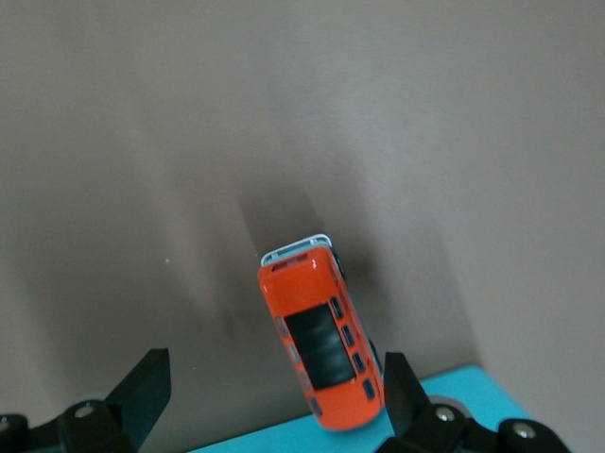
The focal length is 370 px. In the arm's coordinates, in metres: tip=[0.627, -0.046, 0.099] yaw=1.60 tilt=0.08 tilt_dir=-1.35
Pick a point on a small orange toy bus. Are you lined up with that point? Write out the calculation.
Small orange toy bus: at (301, 277)
Going straight down, the gripper lands at: (291, 321)
Gap right in the picture ≈ 0.006 m
Gap up in the picture ≈ 0.026 m
Picture right, in the arm's axes = (cos(yaw), sin(yaw)) = (cos(1.60), sin(1.60)) = (-0.029, 1.000)
Picture up, in the arm's axes = (-sin(yaw), cos(yaw)) = (-1.000, -0.029)
Move = gap right · picture right + gap up · picture up = 0.006 · (-0.029, 1.000) + 0.026 · (-1.000, -0.029) = (-0.026, 0.005) m
New position = tip + move = (0.627, -0.046) + (-0.026, 0.005) = (0.601, -0.041) m
Length of the move = √((-0.026)² + 0.005²) = 0.026 m
Lined up (within 0.02 m)? 0.026 ≥ 0.02, so no
